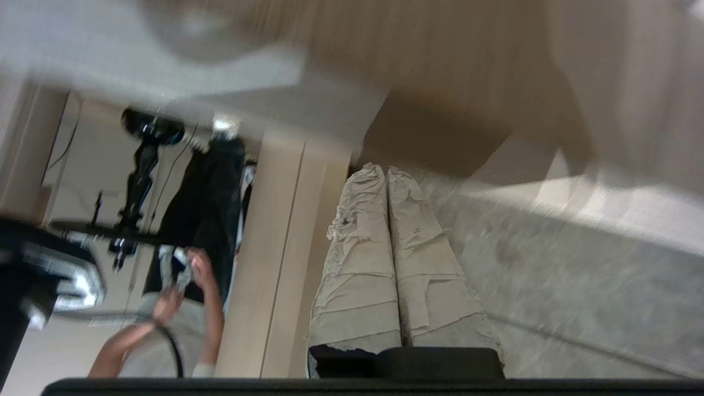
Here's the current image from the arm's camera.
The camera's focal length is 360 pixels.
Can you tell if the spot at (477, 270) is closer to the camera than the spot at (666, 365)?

No.

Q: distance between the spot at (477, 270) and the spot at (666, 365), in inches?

7.0 inches.

